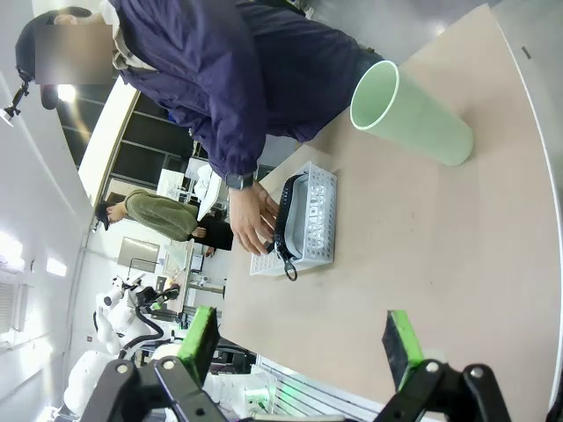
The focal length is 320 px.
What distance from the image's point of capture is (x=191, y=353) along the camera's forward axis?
0.11 meters

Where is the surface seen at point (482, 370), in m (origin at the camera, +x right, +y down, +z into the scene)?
(0.067, 0.048, 0.080)

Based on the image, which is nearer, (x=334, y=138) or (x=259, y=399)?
(x=334, y=138)

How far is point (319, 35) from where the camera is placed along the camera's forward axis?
616 mm

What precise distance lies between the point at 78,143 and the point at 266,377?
483.1cm

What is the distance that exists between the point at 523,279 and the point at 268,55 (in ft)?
1.98

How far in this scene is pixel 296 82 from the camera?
655mm

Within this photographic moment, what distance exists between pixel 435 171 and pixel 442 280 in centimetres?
15.2

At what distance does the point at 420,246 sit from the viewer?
413 millimetres

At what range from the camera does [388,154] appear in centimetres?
51.3

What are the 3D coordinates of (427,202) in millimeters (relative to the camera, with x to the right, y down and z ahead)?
(214, -27, 416)

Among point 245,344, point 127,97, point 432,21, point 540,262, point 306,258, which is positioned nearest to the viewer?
point 540,262

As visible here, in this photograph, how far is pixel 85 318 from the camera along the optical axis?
4.23 m

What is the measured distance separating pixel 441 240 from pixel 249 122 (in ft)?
1.27

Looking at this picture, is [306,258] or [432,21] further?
[432,21]

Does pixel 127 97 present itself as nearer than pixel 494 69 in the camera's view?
No

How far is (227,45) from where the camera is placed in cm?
50.9

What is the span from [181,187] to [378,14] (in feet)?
11.83

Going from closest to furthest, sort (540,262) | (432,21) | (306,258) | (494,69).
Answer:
(540,262), (494,69), (306,258), (432,21)

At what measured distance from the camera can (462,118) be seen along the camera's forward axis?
377 millimetres

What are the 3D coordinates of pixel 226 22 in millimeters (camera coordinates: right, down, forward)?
(-89, -361, 500)

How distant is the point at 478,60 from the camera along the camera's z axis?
0.35 meters

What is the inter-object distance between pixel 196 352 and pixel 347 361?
44.4 cm
